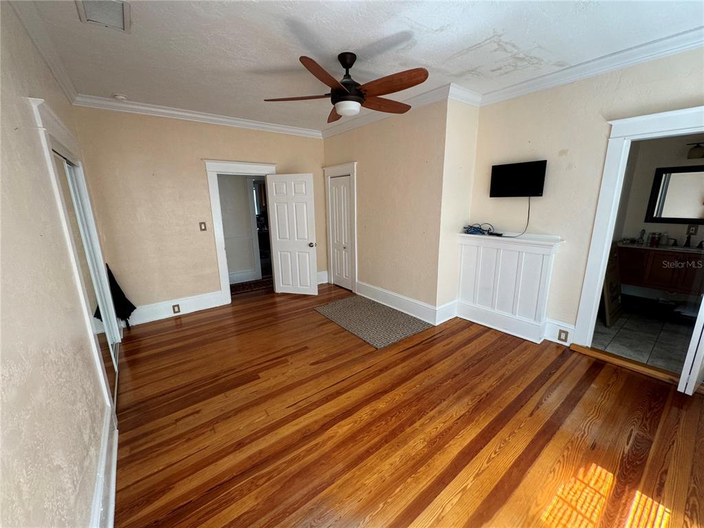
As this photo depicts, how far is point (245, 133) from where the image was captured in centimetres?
406

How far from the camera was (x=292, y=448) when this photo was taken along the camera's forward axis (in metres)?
1.80

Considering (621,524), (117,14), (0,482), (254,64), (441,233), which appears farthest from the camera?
(441,233)

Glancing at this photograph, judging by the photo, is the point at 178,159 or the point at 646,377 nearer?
the point at 646,377

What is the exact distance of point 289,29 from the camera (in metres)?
1.88

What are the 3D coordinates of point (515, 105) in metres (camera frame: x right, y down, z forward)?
(1.75, -1.70, 2.98)

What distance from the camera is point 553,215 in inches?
113

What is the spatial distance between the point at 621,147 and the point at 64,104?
4.99 meters

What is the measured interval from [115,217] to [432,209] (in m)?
3.78

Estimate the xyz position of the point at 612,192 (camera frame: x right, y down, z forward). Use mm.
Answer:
(2298, -627, 2445)

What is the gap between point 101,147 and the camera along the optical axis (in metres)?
3.15

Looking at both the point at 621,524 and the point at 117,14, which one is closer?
the point at 621,524

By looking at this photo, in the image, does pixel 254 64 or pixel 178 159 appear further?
pixel 178 159

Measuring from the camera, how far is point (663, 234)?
378cm

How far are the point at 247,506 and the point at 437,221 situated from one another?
116 inches

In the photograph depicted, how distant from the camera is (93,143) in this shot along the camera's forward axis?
3113 mm

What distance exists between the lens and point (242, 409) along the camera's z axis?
2139 millimetres

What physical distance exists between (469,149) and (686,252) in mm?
3082

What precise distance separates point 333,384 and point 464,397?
1.08m

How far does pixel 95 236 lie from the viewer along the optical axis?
9.45 ft

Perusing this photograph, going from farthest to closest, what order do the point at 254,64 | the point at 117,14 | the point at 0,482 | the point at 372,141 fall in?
the point at 372,141 > the point at 254,64 > the point at 117,14 > the point at 0,482

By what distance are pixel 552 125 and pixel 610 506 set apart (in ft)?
9.85

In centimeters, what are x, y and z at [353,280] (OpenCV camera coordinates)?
(3, 27, 469)
